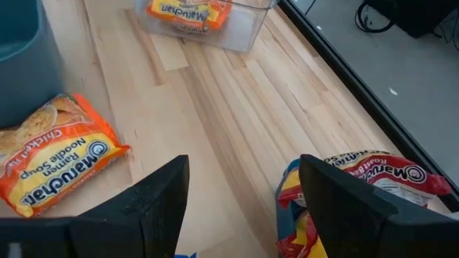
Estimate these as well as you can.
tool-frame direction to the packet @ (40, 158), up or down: down
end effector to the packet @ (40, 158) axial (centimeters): 14.1
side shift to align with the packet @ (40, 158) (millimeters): left: 207
